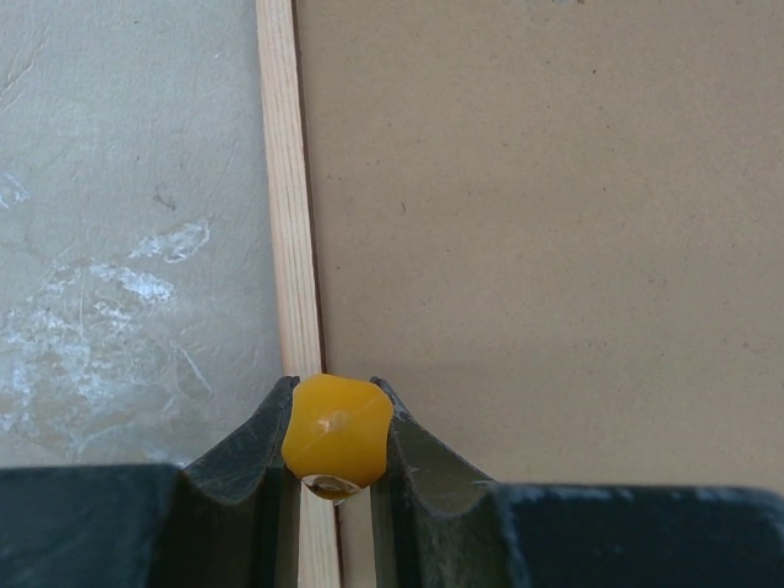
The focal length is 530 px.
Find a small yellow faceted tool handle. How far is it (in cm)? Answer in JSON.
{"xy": [336, 426], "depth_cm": 9.8}
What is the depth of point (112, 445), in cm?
20.7
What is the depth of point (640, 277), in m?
0.196
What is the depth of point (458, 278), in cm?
20.3
